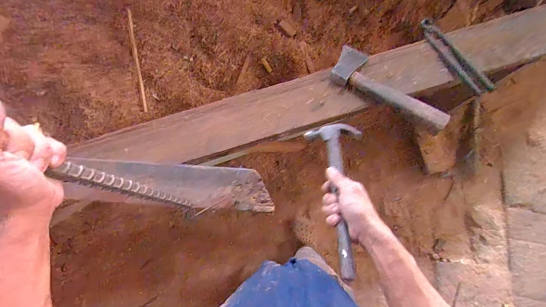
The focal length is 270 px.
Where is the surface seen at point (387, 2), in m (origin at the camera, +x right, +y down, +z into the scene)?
(0.387, -0.508, 0.903)

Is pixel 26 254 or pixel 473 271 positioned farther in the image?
pixel 473 271

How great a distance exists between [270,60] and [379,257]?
2.718ft

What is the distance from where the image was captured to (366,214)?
1.348 feet

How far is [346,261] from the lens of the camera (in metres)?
0.403

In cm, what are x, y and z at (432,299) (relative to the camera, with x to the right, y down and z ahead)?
(21.5, 19.8, 36.2)

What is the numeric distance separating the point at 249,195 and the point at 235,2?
0.766 metres

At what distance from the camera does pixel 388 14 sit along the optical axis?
89.9cm

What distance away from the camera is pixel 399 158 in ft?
4.311

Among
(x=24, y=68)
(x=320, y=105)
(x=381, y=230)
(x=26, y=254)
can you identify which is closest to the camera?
(x=26, y=254)

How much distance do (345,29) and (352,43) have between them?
0.059 m

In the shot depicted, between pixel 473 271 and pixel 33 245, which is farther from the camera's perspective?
pixel 473 271

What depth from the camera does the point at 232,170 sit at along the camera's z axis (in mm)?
581

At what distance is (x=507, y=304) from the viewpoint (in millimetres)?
1135

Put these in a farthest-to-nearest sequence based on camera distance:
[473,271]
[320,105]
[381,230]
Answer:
[473,271] > [320,105] > [381,230]

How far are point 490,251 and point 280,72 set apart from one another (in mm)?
1236

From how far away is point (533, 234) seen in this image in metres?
1.221

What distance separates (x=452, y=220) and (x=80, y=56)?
5.517 feet

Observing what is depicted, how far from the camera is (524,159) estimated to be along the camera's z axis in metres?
1.384

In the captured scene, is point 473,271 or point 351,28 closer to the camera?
point 351,28

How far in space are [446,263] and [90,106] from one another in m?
1.590

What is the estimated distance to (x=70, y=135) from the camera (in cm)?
96.1

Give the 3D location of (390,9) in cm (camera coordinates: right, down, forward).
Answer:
(39.0, -47.8, 89.2)
